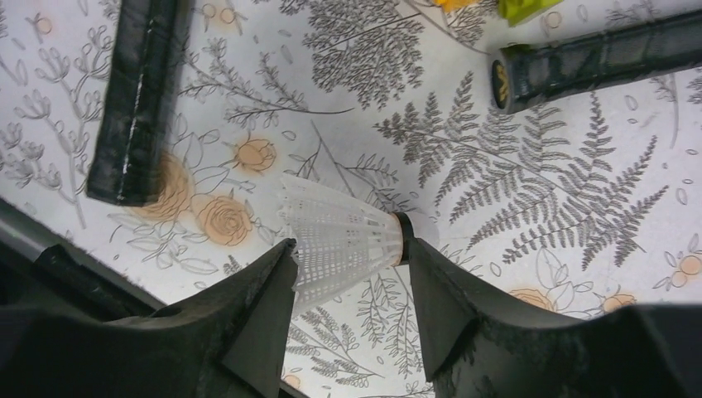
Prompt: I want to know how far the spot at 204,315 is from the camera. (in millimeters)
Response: 71 mm

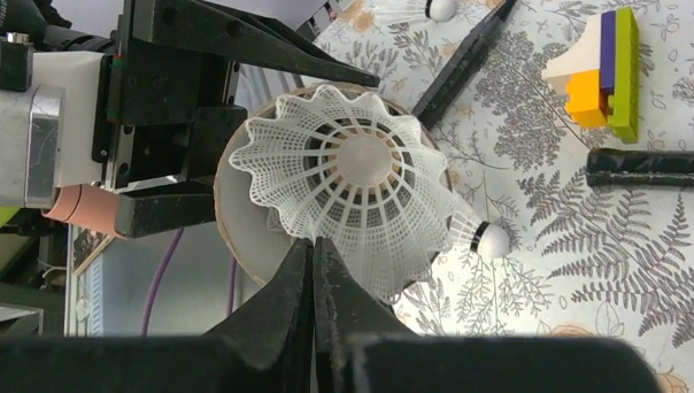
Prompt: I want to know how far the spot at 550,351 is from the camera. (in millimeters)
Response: 34 mm

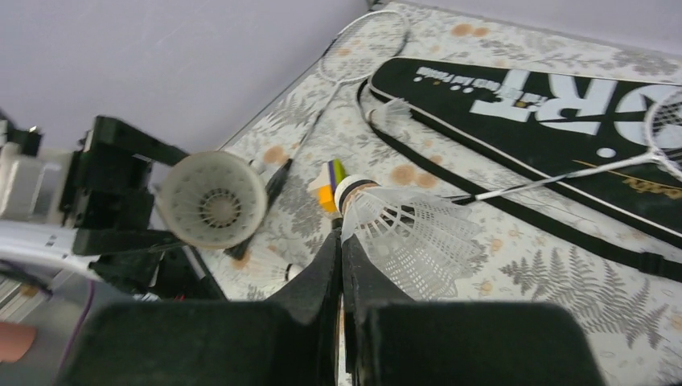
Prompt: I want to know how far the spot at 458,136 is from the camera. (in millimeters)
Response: 545 mm

